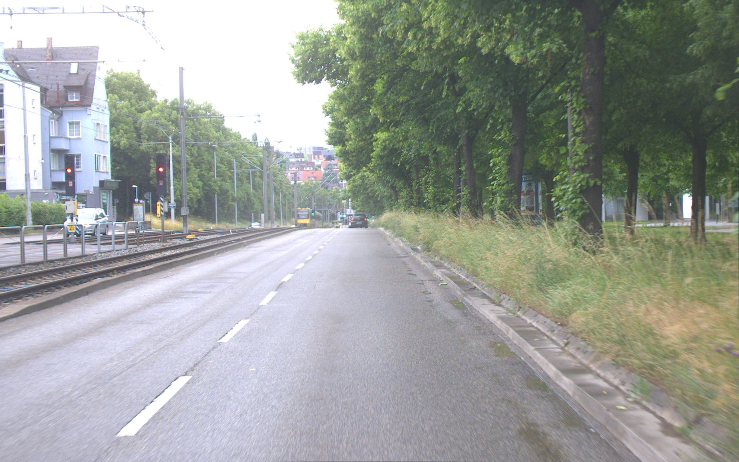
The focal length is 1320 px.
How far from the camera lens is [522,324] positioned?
15293 millimetres

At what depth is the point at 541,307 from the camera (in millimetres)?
15658

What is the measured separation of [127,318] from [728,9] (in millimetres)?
12008

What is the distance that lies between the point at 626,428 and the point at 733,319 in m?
1.32

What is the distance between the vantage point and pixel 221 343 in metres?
14.5

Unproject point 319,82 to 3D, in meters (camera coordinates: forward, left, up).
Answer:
(39.23, 1.41, 4.25)

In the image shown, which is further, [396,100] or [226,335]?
[396,100]

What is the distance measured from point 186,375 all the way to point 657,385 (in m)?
4.48

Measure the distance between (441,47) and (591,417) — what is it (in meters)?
18.5

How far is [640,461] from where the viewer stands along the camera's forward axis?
7693 millimetres

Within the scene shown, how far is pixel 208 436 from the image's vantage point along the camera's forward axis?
28.0 ft

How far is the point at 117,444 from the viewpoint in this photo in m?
8.30

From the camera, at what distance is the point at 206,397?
33.9 feet

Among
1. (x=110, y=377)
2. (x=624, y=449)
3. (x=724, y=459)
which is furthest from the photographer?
(x=110, y=377)

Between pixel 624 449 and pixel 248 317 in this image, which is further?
pixel 248 317

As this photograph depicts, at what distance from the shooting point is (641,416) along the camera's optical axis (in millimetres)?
8579

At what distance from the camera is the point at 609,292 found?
1290 cm

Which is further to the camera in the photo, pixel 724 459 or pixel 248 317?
pixel 248 317

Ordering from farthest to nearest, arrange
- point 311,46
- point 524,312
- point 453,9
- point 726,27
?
point 311,46
point 726,27
point 453,9
point 524,312

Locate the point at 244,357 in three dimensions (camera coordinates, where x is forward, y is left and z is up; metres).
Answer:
(13.08, 1.22, -1.29)

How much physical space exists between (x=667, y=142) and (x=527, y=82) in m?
16.8

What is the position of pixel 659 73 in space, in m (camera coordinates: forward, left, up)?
(31.25, -6.92, 3.59)

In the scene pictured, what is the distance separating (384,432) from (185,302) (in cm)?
1328
